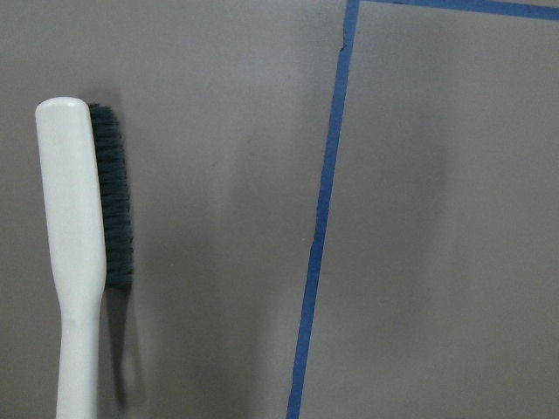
> how far away is the spot at <164, 323> from the camera in this shot
No need to be exact.
34 cm.
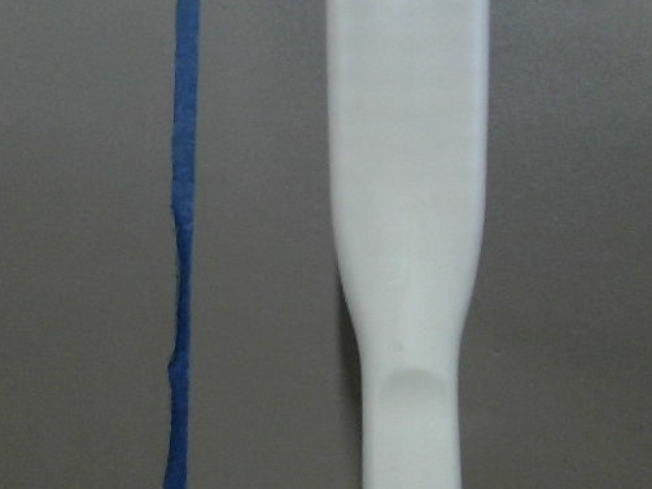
> how far away is the spot at <244, 414> from the camera in this shot
No need to be exact.
24 cm.
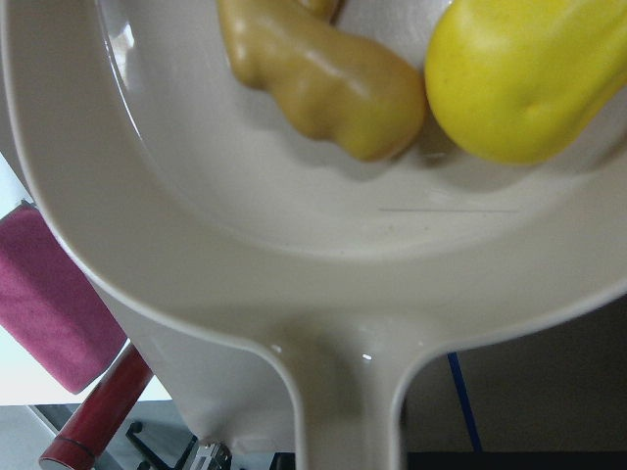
> how far away is the spot at <266, 265> from the camera in this shot
No need to be exact.
17 cm.
